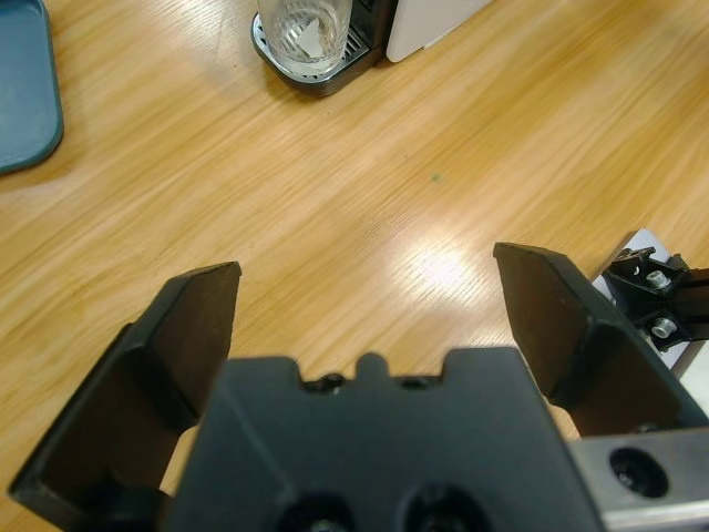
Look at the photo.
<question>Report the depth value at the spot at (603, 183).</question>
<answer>I'd estimate 326 mm.</answer>
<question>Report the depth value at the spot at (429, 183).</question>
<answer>I'd estimate 298 mm.</answer>
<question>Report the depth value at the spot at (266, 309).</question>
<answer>I'd estimate 263 mm.</answer>
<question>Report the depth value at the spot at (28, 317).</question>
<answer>I'd estimate 237 mm.</answer>
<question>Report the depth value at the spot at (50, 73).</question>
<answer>I'd estimate 250 mm.</answer>
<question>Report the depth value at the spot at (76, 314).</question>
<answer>I'd estimate 243 mm.</answer>
